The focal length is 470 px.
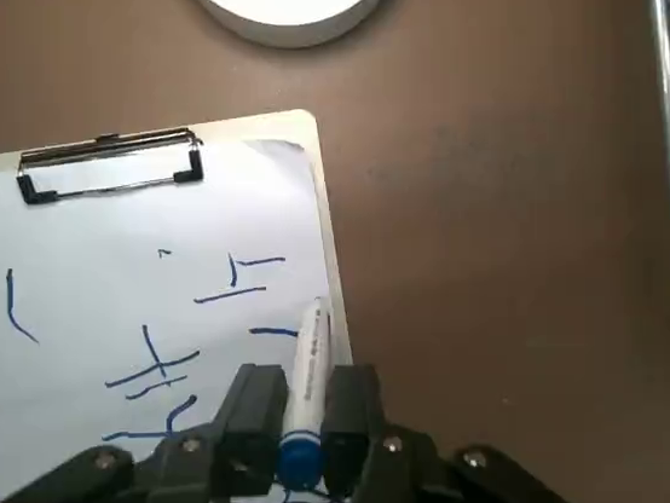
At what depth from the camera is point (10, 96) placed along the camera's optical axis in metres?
0.245

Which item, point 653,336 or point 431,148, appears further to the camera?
point 653,336

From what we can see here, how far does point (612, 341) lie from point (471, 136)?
0.504ft

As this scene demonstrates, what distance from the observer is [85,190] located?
24.9 cm

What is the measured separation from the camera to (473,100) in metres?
0.258

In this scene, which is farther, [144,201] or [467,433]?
[467,433]

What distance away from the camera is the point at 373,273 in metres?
0.269

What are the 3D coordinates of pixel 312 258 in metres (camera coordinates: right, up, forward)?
(-0.013, -0.004, 0.264)

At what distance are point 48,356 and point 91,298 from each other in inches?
1.66

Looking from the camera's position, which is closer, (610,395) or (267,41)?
(267,41)

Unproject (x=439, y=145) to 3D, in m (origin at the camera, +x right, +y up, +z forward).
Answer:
(0.059, 0.059, 0.260)

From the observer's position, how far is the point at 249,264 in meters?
0.263

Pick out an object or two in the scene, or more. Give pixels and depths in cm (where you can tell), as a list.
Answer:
- paper (131, 312): 26.3 cm
- pen (307, 371)

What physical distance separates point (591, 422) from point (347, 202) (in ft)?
0.676

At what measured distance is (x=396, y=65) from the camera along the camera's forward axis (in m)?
0.253

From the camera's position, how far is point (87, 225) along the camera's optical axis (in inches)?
9.97

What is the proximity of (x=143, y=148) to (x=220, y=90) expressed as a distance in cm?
5.2

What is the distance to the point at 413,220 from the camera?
0.872ft
